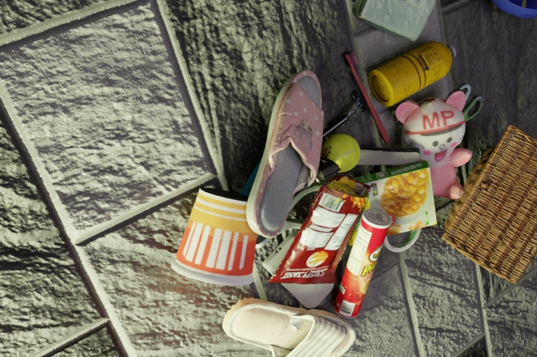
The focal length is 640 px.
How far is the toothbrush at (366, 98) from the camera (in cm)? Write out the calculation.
Opposite edges: (347, 52), (388, 144)
Actual span parallel to the image plane ≈ 17.3 cm
Apparent span = √((388 - 347)² + (144 - 52)²) = 101 px
Depth = focal length × actual span / apparent span = 640 × 17.3 / 101 = 109.6 cm
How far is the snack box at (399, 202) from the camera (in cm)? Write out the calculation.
Opposite edges: (390, 168), (409, 241)
Actual span parallel to the image plane ≈ 13.4 cm
Apparent span = √((409 - 390)² + (241 - 168)²) = 75 px
Depth = focal length × actual span / apparent span = 640 × 13.4 / 75 = 114.3 cm
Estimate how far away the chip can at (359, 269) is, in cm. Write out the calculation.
Opposite edges: (380, 208), (340, 316)
Actual span parallel to the image plane ≈ 20.7 cm
Apparent span = √((380 - 340)² + (316 - 208)²) = 115 px
Depth = focal length × actual span / apparent span = 640 × 20.7 / 115 = 115.2 cm
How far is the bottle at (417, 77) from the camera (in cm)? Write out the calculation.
Opposite edges: (372, 93), (454, 50)
Actual span parallel to the image plane ≈ 16.1 cm
Apparent span = √((454 - 372)² + (93 - 50)²) = 93 px
Depth = focal length × actual span / apparent span = 640 × 16.1 / 93 = 110.8 cm
